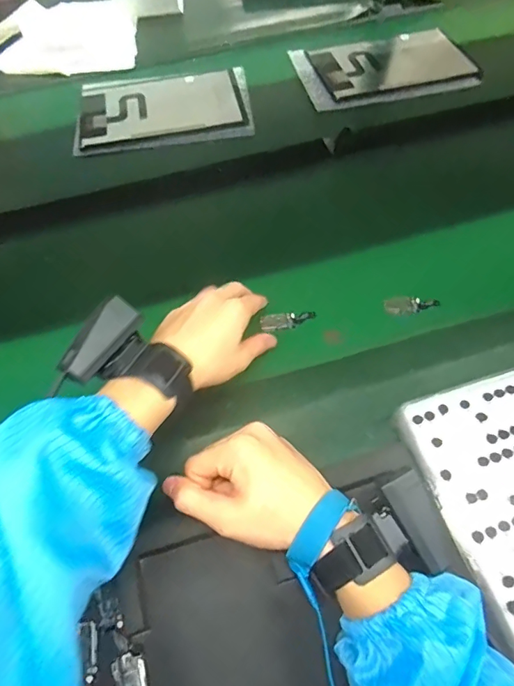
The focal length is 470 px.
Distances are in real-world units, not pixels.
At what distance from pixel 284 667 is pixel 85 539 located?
0.195 meters

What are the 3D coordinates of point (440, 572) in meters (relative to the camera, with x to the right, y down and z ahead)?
(0.126, 0.157, 0.322)

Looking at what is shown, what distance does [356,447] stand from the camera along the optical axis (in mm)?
412

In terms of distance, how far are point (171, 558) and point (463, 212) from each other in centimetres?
52.7

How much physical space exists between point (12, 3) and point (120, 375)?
40.36 inches

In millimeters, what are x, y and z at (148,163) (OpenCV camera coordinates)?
(-160, -264, 692)

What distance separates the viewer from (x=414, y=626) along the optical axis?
278mm

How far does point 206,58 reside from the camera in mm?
811

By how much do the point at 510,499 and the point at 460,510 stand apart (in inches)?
1.69

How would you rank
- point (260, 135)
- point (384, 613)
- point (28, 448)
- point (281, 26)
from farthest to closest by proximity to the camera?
point (281, 26) → point (260, 135) → point (384, 613) → point (28, 448)

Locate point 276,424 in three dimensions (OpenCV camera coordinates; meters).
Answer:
(0.018, 0.075, 0.430)

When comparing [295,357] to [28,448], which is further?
[295,357]

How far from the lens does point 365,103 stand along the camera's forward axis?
0.714 meters

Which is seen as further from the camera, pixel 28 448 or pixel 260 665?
pixel 260 665

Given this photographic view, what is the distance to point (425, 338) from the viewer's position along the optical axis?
0.483m

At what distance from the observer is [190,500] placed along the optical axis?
1.067 feet

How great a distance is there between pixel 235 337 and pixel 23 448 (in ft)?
0.645

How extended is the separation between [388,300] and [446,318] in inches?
2.47

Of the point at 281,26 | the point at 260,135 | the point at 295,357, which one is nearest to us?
the point at 295,357

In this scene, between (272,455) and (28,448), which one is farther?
(272,455)

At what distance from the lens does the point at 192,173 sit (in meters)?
0.638

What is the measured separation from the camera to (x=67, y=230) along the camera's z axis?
0.635m

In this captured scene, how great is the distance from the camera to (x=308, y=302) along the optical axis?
522mm
